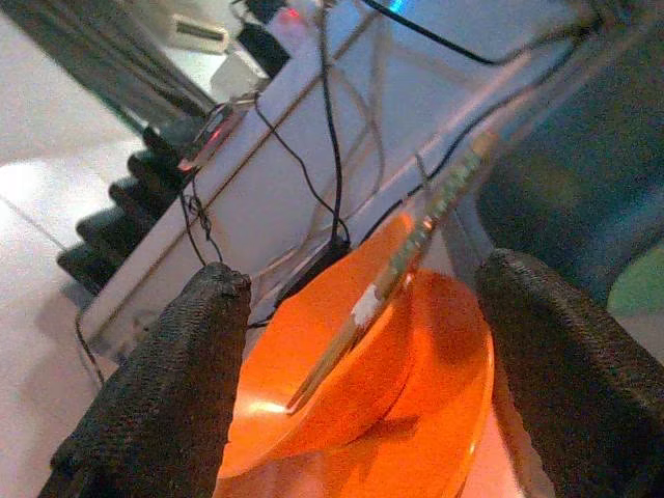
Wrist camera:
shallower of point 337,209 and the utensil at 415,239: the utensil at 415,239
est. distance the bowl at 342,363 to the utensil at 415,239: 6.3 centimeters
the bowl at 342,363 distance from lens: 18.0 centimeters
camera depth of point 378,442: 22.8 centimeters
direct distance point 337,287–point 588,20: 39.7 centimeters
